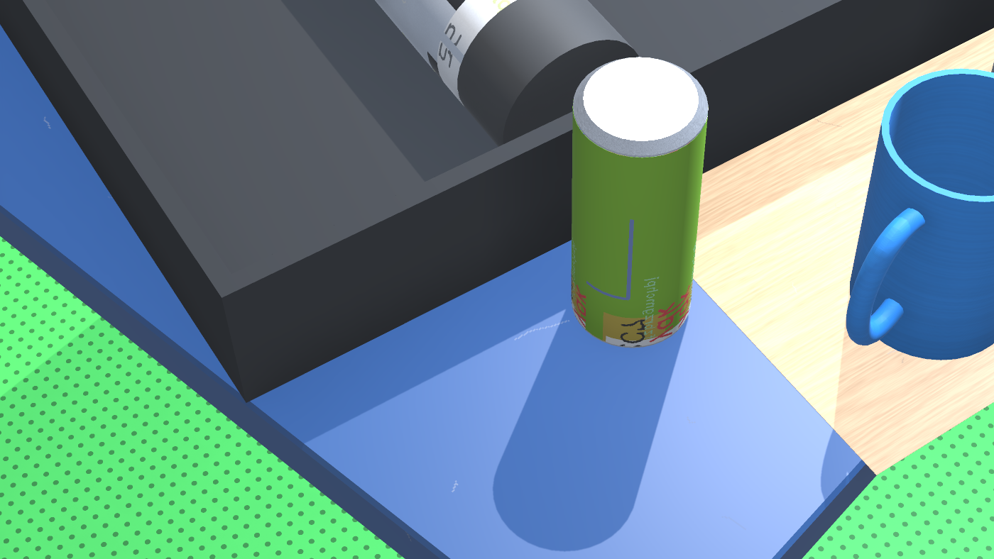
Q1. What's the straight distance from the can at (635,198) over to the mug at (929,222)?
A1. around 0.119 metres

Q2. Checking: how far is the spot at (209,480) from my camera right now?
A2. around 1.699 metres

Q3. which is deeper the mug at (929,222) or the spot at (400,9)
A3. the spot at (400,9)

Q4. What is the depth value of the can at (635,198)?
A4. around 0.743 metres

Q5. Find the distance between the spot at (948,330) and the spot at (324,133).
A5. around 0.309 metres

